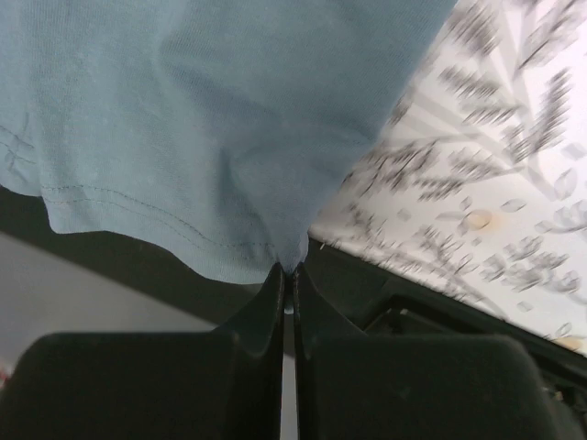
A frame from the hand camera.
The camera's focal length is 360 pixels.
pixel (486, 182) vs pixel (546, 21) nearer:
pixel (546, 21)
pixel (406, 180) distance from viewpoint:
5.5 inches
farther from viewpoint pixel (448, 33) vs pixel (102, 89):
pixel (102, 89)
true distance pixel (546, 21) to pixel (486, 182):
2.1 inches
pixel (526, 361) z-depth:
1.3 inches
